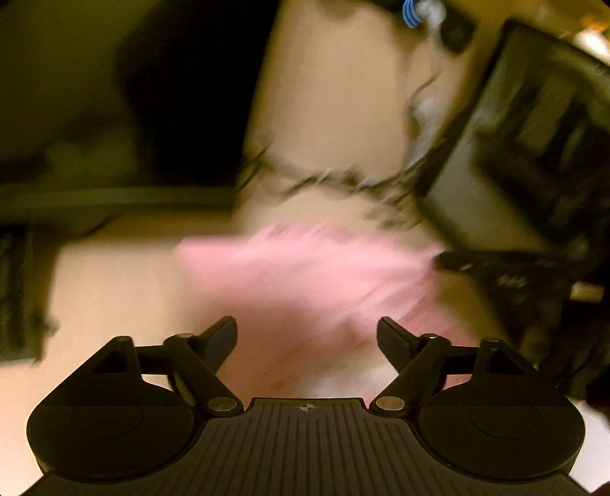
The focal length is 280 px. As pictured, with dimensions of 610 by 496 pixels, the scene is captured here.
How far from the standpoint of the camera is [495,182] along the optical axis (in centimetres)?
36.0

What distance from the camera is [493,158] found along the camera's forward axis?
0.357 metres

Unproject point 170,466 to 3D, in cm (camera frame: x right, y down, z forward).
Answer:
(-2.5, 4.0, 3.9)

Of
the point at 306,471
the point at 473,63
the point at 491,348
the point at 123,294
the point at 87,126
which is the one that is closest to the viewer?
the point at 306,471

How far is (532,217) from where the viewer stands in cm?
31.2

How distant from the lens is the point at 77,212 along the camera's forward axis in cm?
14.7

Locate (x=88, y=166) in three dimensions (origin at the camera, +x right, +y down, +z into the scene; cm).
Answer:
(-13.4, -5.4, 13.4)

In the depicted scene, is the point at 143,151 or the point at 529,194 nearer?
the point at 143,151

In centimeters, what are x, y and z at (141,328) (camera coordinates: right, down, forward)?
(-13.1, 6.0, 20.0)

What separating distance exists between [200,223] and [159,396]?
26.7 centimetres

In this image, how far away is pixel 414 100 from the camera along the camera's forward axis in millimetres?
401

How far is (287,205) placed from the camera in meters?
0.379

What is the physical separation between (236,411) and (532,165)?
45.0 cm

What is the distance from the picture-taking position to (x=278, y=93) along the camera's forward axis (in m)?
0.340

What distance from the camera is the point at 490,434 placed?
43 mm

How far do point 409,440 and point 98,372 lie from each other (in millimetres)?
89

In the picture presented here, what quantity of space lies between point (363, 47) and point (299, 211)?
258mm

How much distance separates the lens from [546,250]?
0.293 meters

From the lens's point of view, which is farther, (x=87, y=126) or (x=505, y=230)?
(x=505, y=230)

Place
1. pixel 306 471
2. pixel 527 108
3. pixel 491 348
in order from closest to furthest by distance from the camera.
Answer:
pixel 306 471
pixel 491 348
pixel 527 108

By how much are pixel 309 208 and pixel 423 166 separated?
243 mm

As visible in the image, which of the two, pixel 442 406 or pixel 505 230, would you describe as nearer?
pixel 442 406

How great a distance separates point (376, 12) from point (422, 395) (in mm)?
437
